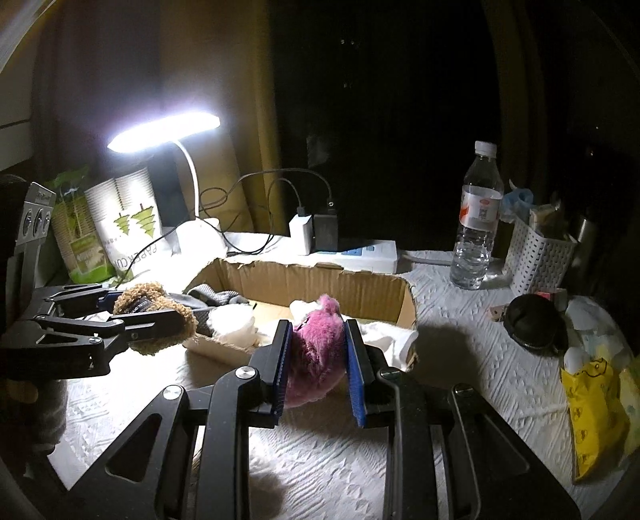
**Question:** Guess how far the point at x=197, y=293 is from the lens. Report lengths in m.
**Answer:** 0.28 metres

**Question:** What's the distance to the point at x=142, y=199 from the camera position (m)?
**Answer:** 0.37 metres

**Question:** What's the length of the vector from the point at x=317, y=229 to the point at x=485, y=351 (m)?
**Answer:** 0.31 metres

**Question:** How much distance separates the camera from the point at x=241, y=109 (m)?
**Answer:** 0.48 metres

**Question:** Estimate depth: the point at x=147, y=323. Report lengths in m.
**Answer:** 0.13 metres

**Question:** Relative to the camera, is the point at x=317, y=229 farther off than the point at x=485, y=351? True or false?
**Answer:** True

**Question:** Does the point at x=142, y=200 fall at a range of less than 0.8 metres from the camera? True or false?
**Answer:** True

